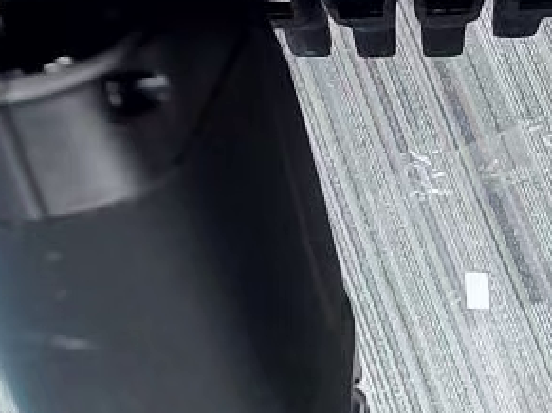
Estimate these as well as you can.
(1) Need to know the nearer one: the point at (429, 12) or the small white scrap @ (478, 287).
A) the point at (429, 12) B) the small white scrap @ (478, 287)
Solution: A
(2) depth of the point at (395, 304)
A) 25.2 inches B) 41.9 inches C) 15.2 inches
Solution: A
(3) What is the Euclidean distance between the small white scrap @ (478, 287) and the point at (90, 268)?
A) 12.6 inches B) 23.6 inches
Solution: B
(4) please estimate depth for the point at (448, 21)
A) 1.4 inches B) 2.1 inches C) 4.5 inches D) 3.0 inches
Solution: C
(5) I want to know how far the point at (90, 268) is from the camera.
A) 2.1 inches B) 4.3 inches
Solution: A
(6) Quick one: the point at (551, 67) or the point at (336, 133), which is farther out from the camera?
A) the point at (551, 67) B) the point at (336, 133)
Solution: B
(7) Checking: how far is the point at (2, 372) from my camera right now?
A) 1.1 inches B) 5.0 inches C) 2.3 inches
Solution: C
